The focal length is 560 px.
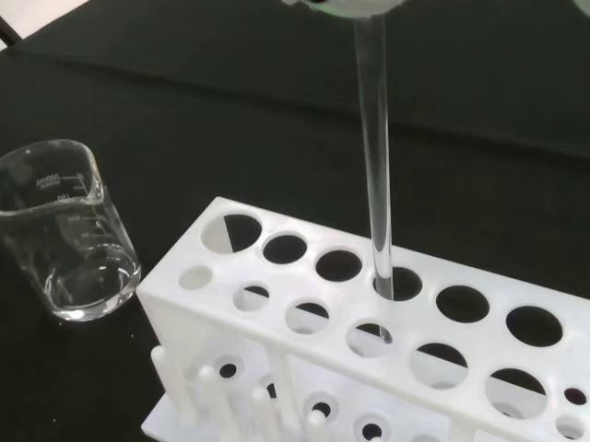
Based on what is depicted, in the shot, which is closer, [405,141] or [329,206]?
[329,206]

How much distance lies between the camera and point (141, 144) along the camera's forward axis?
0.516 metres

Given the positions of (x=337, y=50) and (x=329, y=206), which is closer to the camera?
(x=329, y=206)

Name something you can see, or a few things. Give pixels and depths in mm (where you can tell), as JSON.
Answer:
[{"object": "small clear glass beaker", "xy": [64, 229]}, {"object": "white test tube rack", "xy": [369, 360], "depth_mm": 226}, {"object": "clear glass rod", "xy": [375, 157]}]

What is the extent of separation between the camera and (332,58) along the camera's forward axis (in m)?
0.595

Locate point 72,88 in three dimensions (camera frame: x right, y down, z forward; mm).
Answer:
(-240, -142, 605)

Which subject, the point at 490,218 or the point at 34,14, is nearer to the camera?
the point at 490,218

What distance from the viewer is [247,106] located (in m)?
0.544

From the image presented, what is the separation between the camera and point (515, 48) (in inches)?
22.38

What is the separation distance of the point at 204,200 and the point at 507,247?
0.228 metres

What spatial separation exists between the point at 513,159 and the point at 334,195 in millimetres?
144

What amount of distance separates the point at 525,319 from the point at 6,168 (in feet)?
1.053

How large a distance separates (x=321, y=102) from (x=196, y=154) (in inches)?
5.09

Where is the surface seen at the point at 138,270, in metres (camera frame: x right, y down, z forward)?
(-0.111, 0.034, 0.393)

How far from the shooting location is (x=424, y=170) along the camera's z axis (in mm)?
446

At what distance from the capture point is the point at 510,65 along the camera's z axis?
0.545 metres

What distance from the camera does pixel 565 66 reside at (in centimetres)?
53.3

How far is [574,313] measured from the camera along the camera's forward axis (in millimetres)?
233
